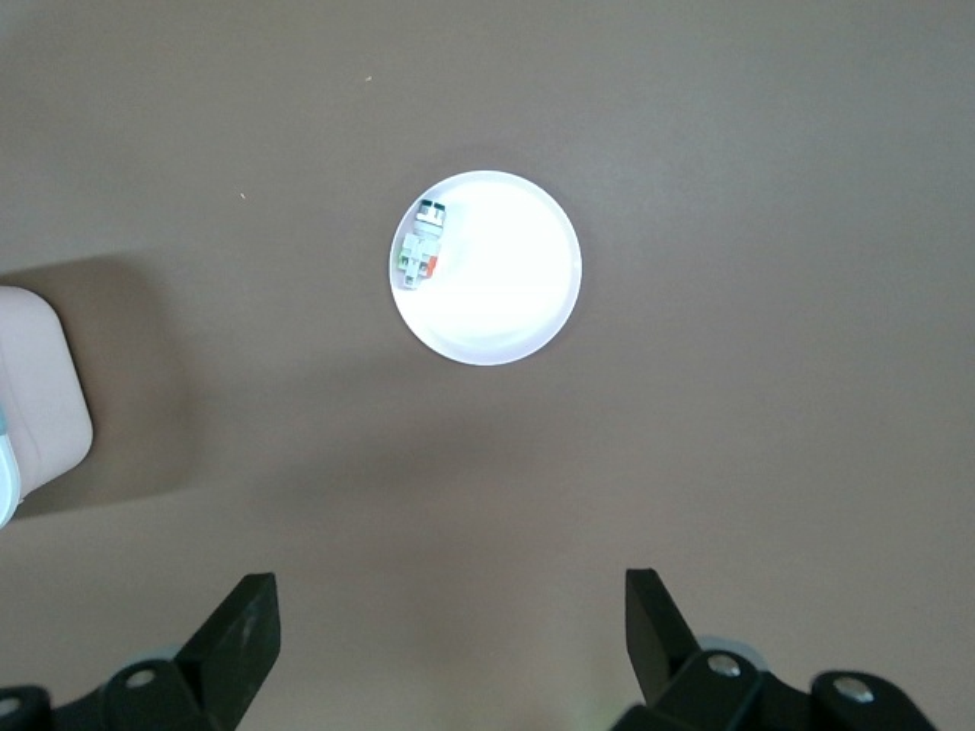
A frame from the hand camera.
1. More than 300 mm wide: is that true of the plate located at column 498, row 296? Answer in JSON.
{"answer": false}
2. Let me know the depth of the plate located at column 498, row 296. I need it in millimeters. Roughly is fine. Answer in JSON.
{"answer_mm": 584}
